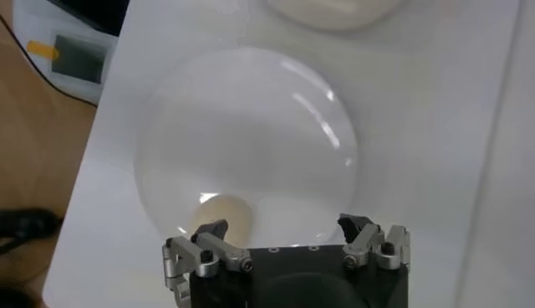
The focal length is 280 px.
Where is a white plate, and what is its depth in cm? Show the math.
Position in the image: (246, 135)
Endpoints: (138, 135), (355, 158)
Apparent span = √((355 − 138)² + (158 − 135)²) = 218 px
Physical span ≈ 31.7 cm
Distance = focal length × physical span ÷ apparent span = 280 × 31.7 ÷ 218 = 40.7 cm
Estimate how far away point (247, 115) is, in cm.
40.4
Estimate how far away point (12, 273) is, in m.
1.06
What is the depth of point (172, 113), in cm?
38.8
